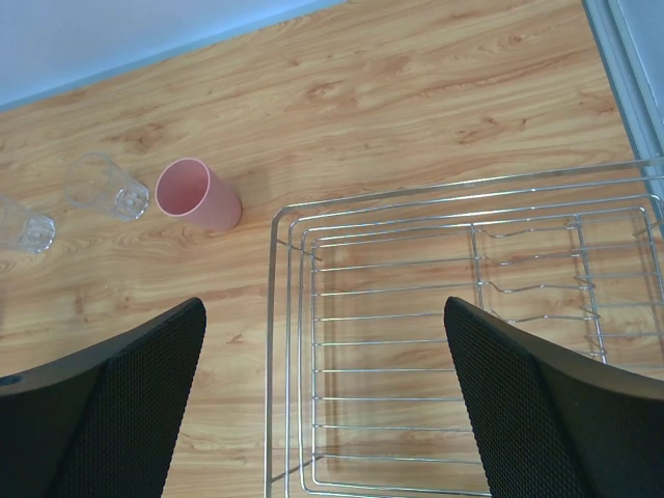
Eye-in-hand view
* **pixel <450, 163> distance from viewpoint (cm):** 51.0
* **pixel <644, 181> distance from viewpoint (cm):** 44.1
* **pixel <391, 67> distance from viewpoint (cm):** 57.0
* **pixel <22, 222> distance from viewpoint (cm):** 64.1
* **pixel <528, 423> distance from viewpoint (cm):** 8.7
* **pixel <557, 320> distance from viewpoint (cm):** 43.2
